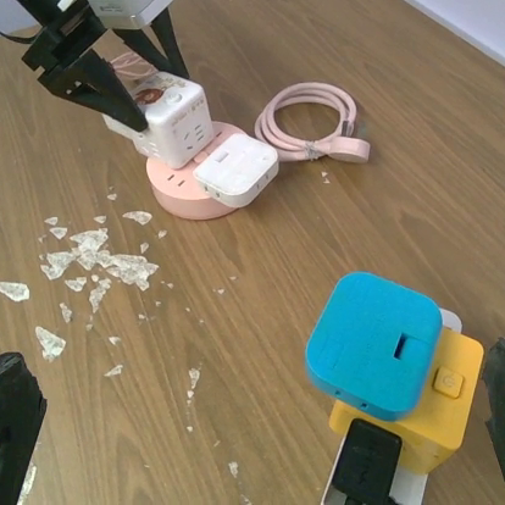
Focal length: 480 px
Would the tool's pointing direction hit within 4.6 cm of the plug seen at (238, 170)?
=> No.
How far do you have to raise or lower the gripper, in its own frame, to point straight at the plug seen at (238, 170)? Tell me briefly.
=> It's 71 mm down.
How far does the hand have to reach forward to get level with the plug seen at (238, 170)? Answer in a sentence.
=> The along-axis distance from the fingertips to the plug seen at (238, 170) works out to 300 mm.
